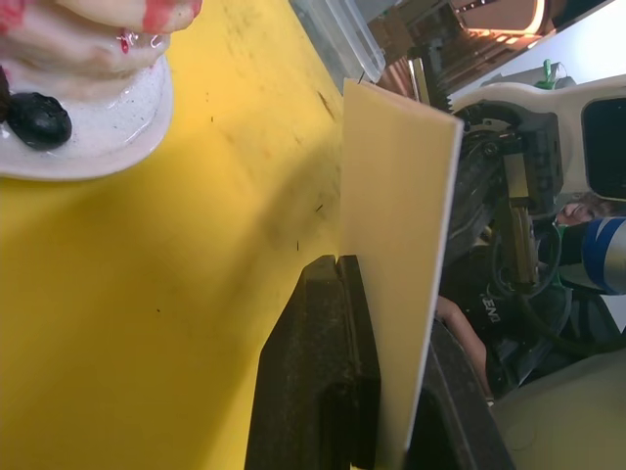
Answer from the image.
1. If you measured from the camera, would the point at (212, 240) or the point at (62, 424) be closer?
the point at (62, 424)
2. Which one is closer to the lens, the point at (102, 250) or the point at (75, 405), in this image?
the point at (75, 405)
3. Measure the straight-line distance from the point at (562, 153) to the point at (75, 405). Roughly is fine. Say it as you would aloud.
nineteen centimetres
